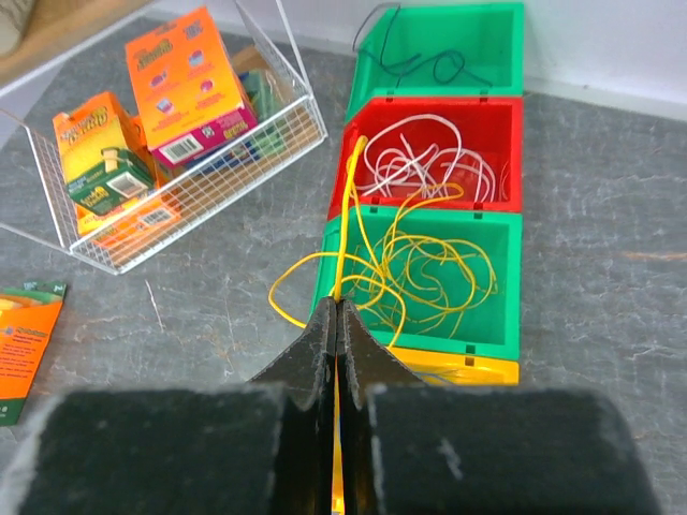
[INFO] the small box located at (194,106) span across: 0.102 m.
